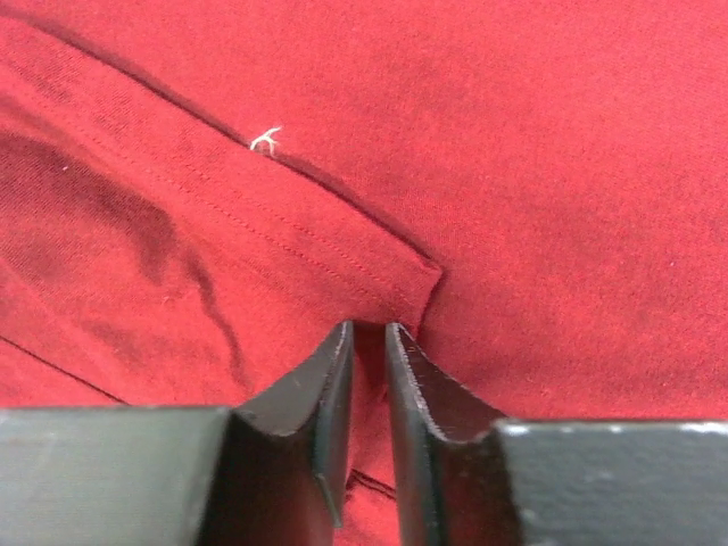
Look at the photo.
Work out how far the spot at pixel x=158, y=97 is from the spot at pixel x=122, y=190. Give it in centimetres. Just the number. 3.4
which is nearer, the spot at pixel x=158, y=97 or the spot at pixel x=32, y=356 spot at pixel x=158, y=97
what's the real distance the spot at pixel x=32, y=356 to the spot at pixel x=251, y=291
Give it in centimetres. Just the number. 11.2
